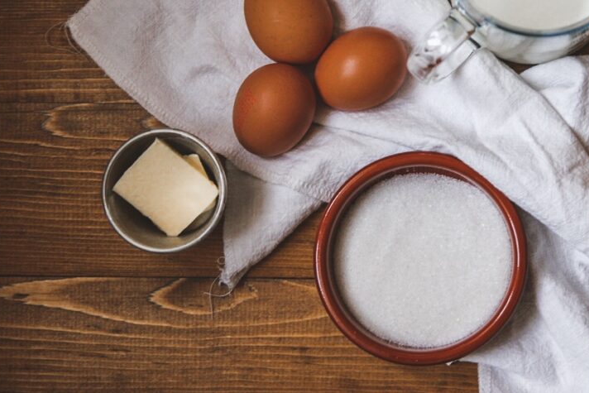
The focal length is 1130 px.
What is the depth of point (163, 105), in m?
0.643
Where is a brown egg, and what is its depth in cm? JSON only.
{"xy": [288, 16], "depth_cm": 60.4}
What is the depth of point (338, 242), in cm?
63.2
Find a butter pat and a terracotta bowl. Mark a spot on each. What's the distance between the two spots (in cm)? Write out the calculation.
Butter pat: at (166, 188), depth ≈ 61.7 cm
Terracotta bowl: at (335, 221), depth ≈ 62.0 cm
Difference across the image ≈ 9.4 cm
Depth difference = 62.0 − 61.7 = 0.3 cm
Straight-line distance = √(difference across the image² + depth difference²) = √(9.4² + 0.3²) = 9.4 cm
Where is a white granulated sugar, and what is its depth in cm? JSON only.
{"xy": [423, 260], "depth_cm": 63.1}
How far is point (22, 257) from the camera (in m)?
0.659
